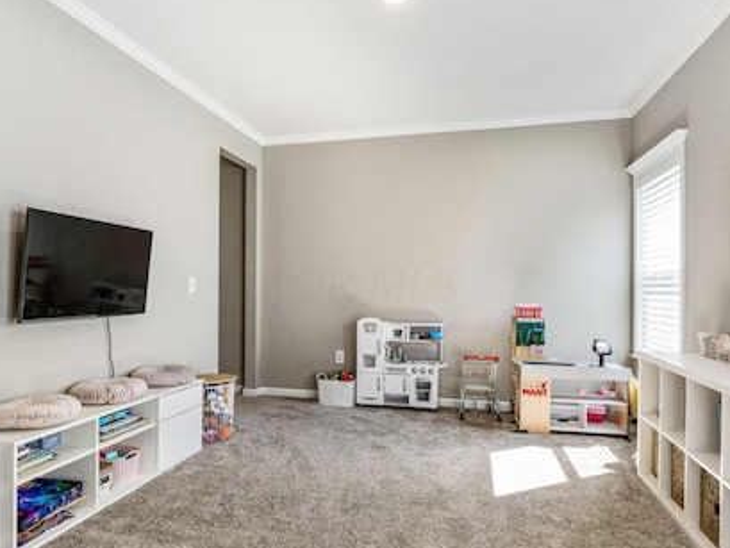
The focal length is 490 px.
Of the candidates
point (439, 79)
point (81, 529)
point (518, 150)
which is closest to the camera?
point (81, 529)

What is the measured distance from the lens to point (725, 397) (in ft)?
6.22

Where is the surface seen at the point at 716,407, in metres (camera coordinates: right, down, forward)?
(1.55, 0.60, 2.24)

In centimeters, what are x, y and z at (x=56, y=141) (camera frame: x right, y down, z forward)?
(-159, -67, 247)

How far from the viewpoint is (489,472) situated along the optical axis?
9.57 feet

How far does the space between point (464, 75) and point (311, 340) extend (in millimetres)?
2693

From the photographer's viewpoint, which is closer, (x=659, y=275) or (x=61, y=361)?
(x=61, y=361)

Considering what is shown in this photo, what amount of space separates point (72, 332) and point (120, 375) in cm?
45

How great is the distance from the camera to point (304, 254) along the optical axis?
190 inches

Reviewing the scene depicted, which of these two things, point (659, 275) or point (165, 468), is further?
point (659, 275)

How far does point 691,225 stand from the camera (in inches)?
121

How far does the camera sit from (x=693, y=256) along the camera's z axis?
120 inches

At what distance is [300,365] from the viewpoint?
4807 millimetres

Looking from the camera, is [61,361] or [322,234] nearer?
[61,361]

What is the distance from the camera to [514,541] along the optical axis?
2097mm

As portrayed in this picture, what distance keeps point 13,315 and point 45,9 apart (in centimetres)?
153

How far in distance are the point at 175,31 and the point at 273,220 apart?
224 cm

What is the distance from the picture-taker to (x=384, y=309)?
4675 millimetres

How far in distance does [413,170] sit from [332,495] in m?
3.06

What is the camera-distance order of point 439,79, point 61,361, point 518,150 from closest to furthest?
1. point 61,361
2. point 439,79
3. point 518,150

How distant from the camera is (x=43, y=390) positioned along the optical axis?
2370 millimetres

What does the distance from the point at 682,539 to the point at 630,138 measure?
3.18m

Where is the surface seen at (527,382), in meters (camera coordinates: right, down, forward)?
(1.23, 0.84, 3.80)
